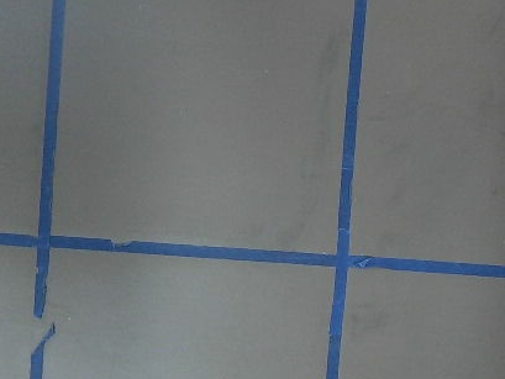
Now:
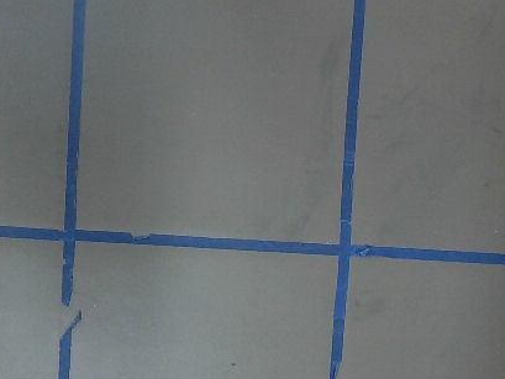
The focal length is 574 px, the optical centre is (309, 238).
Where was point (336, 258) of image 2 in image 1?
[333, 270]
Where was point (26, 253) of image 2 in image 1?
out of view
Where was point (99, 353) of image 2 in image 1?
[74, 370]
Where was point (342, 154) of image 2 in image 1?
[340, 158]
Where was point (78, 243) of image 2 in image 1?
[53, 250]
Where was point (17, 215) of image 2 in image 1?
out of view
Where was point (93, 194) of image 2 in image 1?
[70, 197]
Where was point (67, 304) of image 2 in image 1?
[39, 316]
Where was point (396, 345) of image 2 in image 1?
[397, 363]
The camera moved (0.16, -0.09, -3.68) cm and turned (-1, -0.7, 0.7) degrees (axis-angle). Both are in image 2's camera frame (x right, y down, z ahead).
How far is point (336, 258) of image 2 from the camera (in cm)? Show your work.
In image 1: (333, 270)
Lens distortion: small
Corrected for the turn = (333, 270) rotated by (1, 0.7, -0.7) degrees = (340, 260)
Disparity in x = 340 - 336 = 4 px, too small to triangulate
Depth ≈ 51.0 cm
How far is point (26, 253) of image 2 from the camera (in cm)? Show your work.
In image 1: out of view, so can't triangulate
Depth ≈ 50.5 cm
